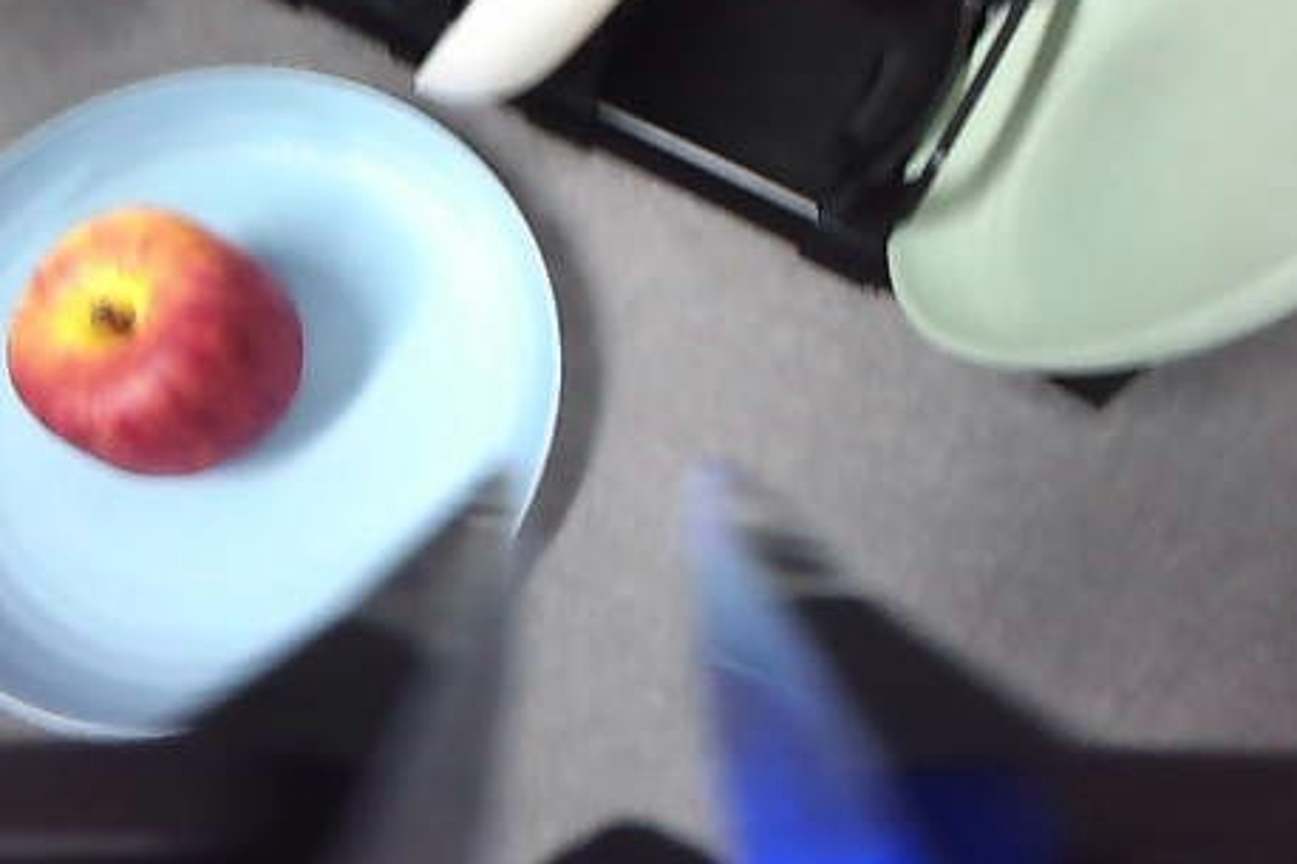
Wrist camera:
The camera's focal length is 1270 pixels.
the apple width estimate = 2.9 in
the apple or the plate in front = The apple
